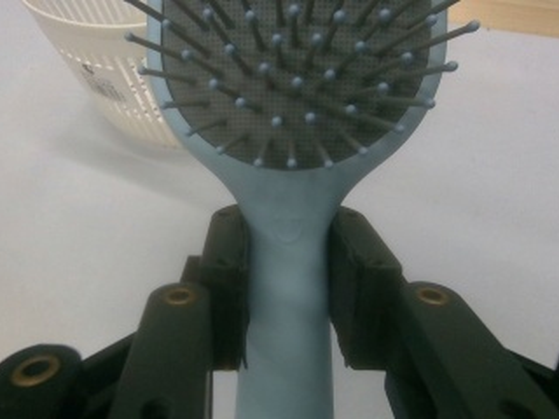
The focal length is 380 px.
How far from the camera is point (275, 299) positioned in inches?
3.38

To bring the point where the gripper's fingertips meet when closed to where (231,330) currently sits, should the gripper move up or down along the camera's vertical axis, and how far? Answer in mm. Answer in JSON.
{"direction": "down", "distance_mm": 17}

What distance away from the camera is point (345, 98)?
0.081 metres

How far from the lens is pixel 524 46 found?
0.995 ft

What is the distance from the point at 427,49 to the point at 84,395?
8.9cm

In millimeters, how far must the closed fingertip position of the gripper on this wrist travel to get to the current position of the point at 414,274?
127

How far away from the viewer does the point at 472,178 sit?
0.243 metres

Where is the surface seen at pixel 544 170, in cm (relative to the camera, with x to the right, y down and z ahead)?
(16.1, -2.4, 24.3)

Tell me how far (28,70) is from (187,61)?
347 mm

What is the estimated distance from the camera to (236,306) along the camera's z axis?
73mm

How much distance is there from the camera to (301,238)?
0.087 m

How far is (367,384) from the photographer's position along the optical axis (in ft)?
0.605

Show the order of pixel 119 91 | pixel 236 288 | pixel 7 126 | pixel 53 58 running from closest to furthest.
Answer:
pixel 236 288, pixel 119 91, pixel 7 126, pixel 53 58

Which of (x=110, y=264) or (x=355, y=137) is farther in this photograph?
(x=110, y=264)

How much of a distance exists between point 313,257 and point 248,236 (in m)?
0.016

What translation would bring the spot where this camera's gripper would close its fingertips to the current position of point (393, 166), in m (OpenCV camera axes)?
(0.073, -0.034, 0.139)

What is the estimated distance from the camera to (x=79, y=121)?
295 mm

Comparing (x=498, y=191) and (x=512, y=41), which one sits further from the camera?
(x=512, y=41)

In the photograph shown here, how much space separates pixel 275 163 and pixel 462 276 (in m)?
0.166

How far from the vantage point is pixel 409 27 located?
7.8 centimetres

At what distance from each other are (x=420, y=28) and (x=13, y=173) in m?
0.301

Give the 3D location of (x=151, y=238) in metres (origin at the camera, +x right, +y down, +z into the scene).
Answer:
(-0.082, 0.018, 0.236)

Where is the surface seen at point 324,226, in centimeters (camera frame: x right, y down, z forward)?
(1.0, 0.4, 8.9)

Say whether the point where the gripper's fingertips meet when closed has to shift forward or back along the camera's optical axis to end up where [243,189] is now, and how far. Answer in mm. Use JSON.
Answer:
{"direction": "back", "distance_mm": 27}

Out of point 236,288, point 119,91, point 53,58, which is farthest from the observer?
point 53,58

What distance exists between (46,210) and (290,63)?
0.241 meters
